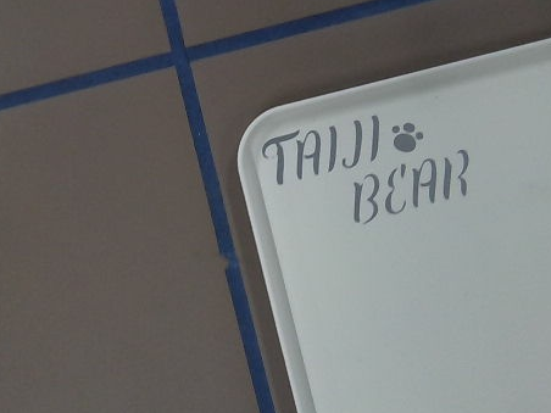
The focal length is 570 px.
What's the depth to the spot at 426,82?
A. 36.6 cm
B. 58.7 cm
A. 36.6 cm
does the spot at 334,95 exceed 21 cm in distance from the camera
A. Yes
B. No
A. Yes
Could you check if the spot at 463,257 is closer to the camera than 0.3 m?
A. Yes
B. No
B. No
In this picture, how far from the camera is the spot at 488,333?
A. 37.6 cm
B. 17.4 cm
A. 37.6 cm
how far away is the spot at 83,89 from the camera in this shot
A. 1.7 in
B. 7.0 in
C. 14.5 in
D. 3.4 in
C. 14.5 in
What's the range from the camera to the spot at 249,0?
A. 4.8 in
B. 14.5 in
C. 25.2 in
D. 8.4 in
B. 14.5 in
